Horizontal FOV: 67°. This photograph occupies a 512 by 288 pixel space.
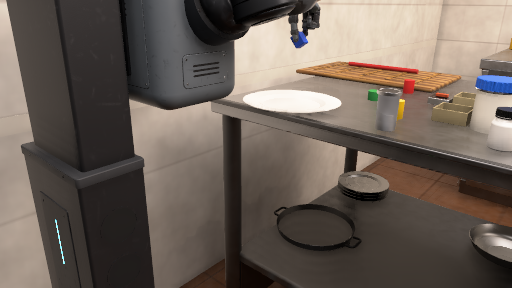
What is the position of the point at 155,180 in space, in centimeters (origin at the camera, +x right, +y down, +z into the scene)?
(-38.6, 14.0, 148.0)

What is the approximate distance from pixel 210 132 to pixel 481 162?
3.603 ft

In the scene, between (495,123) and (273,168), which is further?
(273,168)

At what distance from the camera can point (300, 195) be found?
2.35 metres

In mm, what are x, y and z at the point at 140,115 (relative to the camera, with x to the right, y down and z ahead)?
(-408, -101, 1361)

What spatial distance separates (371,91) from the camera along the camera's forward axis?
126.2 centimetres

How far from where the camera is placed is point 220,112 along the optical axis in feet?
4.05

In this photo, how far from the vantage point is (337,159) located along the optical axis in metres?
2.61

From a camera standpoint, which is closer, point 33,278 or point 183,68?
point 183,68

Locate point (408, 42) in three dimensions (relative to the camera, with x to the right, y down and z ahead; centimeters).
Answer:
(121.5, -80.9, 307.2)

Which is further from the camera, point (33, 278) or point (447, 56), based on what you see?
point (447, 56)

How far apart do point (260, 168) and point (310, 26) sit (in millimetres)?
972

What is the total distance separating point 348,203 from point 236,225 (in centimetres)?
65.4

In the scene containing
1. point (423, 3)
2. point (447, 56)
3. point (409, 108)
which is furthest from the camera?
point (447, 56)

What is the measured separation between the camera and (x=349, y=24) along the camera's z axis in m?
2.31

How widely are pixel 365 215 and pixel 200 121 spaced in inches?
32.69

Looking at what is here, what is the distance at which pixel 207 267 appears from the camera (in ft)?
6.04

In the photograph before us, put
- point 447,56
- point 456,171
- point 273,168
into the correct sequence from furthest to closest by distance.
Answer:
1. point 447,56
2. point 273,168
3. point 456,171

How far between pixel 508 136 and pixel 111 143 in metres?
0.79

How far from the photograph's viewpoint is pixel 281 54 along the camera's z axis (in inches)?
74.12

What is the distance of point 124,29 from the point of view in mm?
593

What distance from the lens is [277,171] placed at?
209.7cm

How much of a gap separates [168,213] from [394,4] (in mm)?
2161
